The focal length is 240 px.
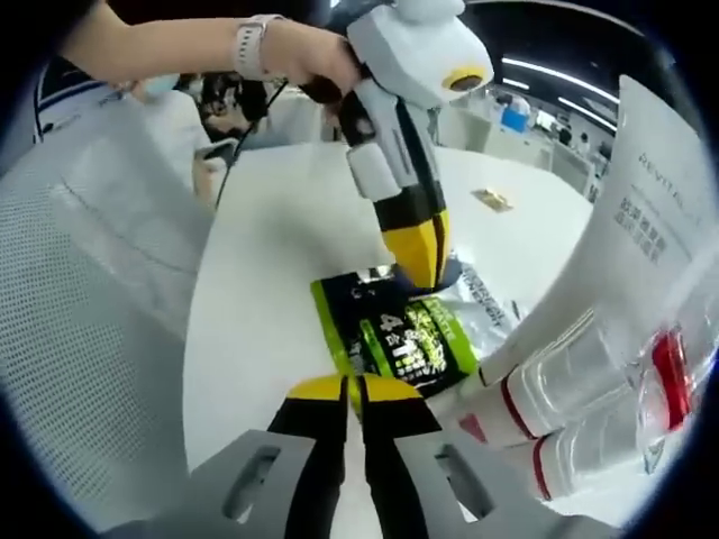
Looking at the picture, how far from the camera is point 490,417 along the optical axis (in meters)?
0.064

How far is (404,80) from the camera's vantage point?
9.4cm

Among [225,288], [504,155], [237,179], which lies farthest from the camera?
[504,155]

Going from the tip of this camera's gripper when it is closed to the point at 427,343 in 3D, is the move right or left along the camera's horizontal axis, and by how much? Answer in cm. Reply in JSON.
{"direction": "right", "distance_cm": 3.9}

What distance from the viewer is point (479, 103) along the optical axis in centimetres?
230.1

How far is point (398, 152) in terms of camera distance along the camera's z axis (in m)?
0.114

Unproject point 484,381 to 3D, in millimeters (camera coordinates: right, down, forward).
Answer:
(69, 59, 104)

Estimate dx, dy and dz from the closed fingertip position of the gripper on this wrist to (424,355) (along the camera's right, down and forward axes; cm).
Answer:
(3.5, 0.3, 2.3)

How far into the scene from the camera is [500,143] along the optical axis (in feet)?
6.787

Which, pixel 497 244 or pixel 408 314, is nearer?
pixel 408 314

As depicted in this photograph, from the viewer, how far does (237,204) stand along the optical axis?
0.273m

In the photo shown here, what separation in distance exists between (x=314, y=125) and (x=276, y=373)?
5.676 ft

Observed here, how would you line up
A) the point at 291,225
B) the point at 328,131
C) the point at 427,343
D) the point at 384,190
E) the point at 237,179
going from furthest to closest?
the point at 328,131 → the point at 237,179 → the point at 291,225 → the point at 427,343 → the point at 384,190

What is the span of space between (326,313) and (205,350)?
0.095 metres

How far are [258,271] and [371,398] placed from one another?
153 millimetres

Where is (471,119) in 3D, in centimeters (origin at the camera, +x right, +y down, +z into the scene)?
(163.1, -214.1, 258.7)

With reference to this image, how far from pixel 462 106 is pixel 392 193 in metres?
3.711

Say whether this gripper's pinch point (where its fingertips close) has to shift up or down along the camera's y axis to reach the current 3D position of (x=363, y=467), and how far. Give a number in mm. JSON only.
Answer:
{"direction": "down", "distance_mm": 55}

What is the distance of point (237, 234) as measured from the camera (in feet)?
0.755

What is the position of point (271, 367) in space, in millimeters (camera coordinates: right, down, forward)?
(-55, 63, 139)

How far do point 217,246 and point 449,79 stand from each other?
244 millimetres

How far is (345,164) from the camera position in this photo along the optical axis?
38.4 cm

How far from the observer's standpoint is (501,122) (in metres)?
2.057

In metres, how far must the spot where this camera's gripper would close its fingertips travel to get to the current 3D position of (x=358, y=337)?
0.034

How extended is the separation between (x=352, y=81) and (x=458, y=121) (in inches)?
143.56

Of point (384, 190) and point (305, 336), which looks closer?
point (384, 190)

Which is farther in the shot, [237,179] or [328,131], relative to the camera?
[328,131]
